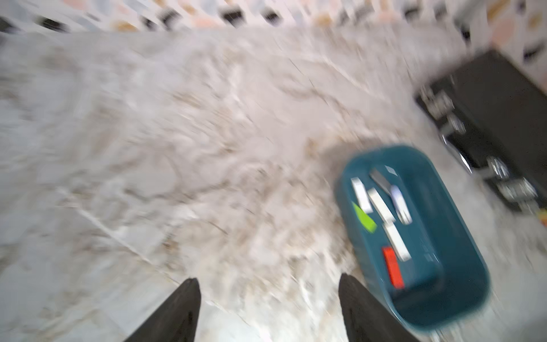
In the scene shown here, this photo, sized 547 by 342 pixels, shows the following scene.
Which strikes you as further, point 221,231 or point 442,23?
point 442,23

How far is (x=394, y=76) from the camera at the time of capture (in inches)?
17.61

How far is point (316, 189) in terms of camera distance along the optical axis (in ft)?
1.145

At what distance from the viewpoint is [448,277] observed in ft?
0.985

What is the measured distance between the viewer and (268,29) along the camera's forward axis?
0.454 metres

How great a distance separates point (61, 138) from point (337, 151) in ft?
1.628

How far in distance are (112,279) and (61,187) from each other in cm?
16.6

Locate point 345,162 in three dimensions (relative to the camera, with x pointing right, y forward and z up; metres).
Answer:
(0.145, 0.371, 0.026)

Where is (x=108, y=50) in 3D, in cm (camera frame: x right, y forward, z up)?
(-33.2, 39.5, 24.6)

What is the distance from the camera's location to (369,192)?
0.349m

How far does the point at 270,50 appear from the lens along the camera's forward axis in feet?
1.426

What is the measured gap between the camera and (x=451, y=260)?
0.300 metres

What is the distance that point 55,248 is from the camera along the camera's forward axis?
0.935 ft

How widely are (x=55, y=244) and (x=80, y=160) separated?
0.417ft

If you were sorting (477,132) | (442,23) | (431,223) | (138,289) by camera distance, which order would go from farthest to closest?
(442,23), (477,132), (431,223), (138,289)

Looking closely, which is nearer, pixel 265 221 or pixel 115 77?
pixel 265 221

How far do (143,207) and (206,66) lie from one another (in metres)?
0.290

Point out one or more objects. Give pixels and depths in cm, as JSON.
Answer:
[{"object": "box", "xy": [438, 222], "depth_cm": 31.0}]
